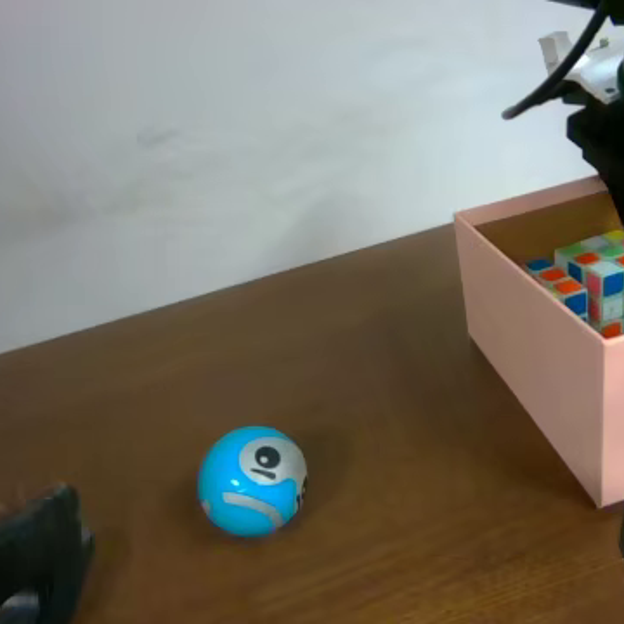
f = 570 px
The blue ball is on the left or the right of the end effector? left
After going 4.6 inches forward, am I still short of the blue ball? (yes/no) Yes.
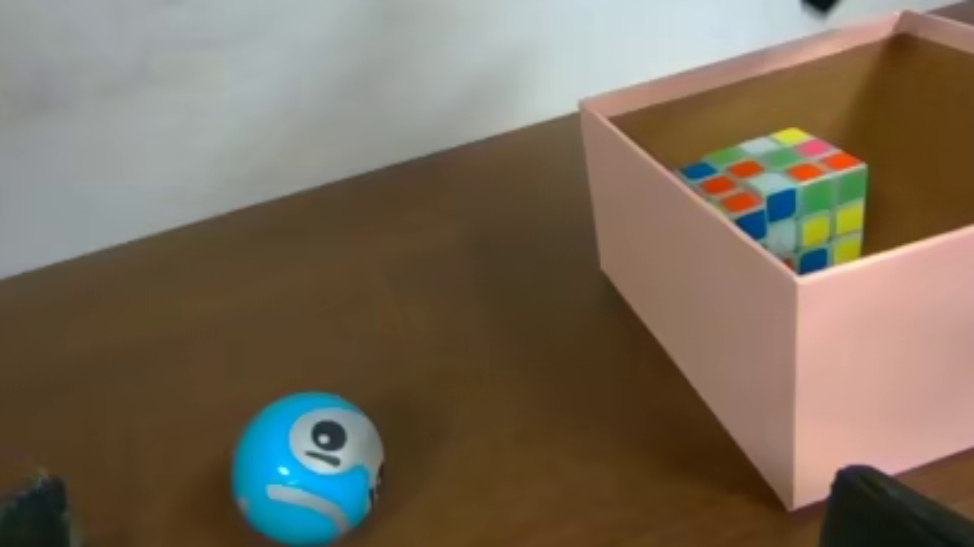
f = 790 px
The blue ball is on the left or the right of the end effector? left
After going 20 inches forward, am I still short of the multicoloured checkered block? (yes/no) No.
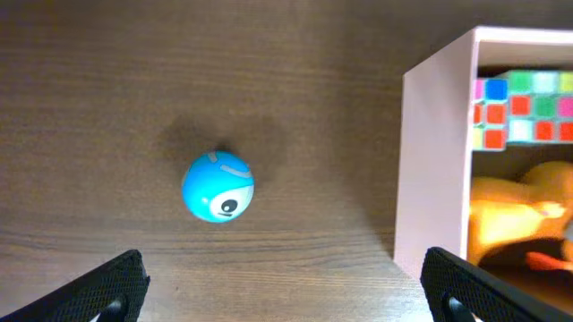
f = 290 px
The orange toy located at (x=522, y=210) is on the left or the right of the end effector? right
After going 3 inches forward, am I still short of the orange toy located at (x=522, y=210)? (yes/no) Yes.
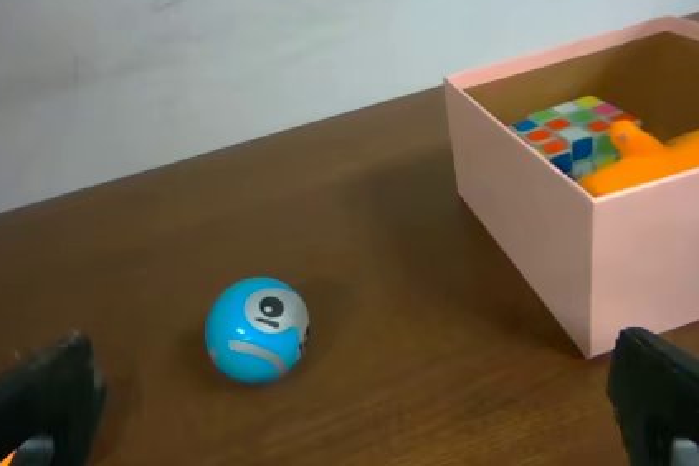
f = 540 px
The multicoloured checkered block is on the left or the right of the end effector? right
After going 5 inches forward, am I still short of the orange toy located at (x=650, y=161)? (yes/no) Yes.
